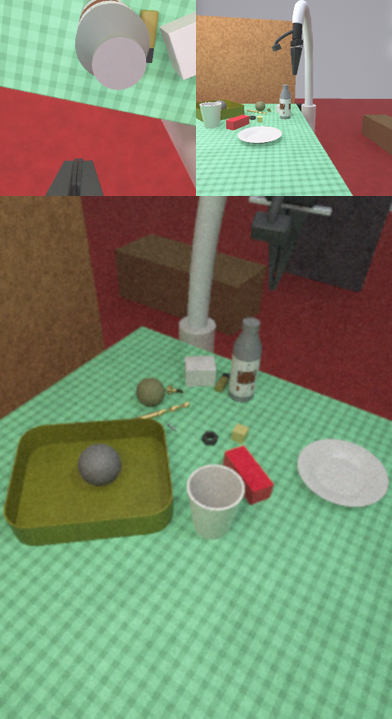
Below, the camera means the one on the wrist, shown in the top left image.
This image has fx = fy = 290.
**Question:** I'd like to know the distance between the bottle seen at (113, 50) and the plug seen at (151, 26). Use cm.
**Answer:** It's about 15.5 cm.

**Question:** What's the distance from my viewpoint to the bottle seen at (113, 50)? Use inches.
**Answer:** Close to 6.1 in.

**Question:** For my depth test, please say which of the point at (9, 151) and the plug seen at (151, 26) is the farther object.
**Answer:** That's the point at (9, 151).

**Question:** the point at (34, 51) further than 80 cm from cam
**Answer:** No.

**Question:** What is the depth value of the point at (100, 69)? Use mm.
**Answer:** 159 mm or so.

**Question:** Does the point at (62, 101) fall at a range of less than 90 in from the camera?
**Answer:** Yes.

